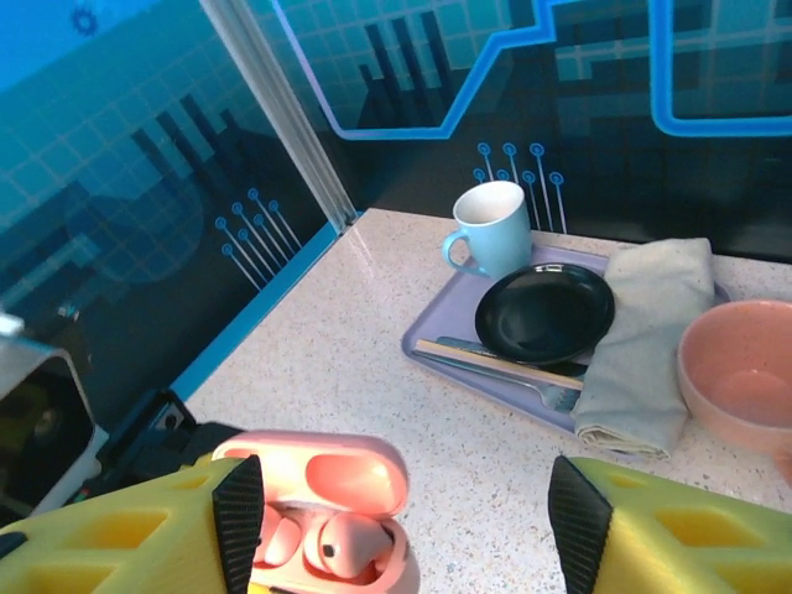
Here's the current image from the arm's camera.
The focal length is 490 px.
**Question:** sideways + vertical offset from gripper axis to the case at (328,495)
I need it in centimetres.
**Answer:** left by 2.1 and down by 3.5

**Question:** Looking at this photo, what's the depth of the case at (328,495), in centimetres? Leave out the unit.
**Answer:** 13.3

